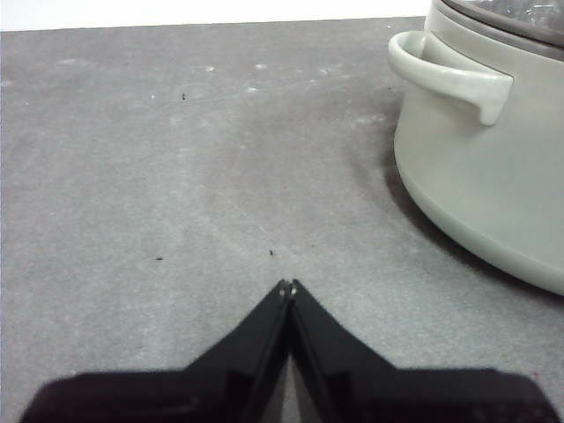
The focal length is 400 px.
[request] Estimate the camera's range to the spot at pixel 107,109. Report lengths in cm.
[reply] 42.6
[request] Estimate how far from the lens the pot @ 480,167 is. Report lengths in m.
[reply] 0.216
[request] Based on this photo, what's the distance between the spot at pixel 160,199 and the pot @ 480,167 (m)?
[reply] 0.222
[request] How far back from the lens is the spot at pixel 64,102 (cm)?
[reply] 43.9
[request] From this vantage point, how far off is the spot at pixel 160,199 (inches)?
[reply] 12.1
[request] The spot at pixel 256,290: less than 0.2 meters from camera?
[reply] No.
